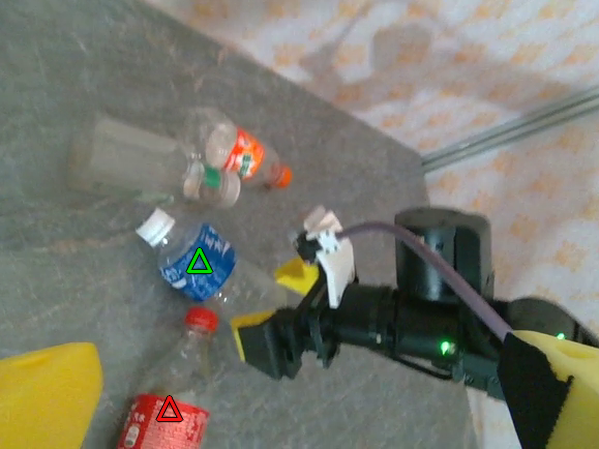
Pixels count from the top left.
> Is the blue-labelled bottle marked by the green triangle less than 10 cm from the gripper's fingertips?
nope
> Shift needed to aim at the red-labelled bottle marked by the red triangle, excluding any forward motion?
Shift 9.8 cm left and 20.4 cm down.
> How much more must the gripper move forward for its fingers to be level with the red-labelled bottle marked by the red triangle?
13.8 cm.
